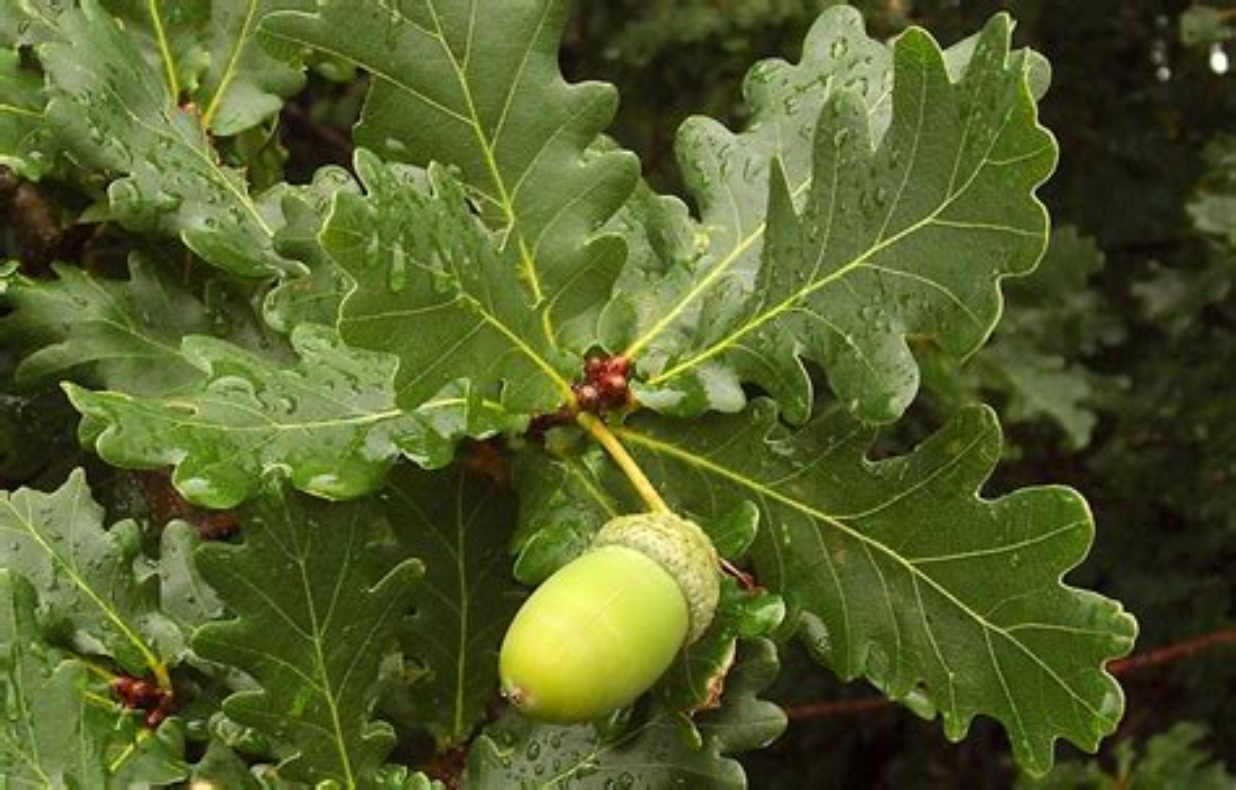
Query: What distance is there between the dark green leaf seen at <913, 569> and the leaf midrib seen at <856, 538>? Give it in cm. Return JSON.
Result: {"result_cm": 0.8}
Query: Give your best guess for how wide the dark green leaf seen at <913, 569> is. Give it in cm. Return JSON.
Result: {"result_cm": 3.4}
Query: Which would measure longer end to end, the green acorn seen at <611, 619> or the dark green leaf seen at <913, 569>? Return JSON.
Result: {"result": "dark green leaf"}
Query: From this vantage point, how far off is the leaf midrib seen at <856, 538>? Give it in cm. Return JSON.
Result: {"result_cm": 33.5}
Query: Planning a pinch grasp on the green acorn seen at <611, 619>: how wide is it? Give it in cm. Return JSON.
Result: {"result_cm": 1.6}
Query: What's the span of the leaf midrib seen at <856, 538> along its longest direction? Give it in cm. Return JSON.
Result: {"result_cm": 6.8}
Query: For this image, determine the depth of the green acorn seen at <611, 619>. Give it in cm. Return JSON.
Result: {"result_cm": 30.1}
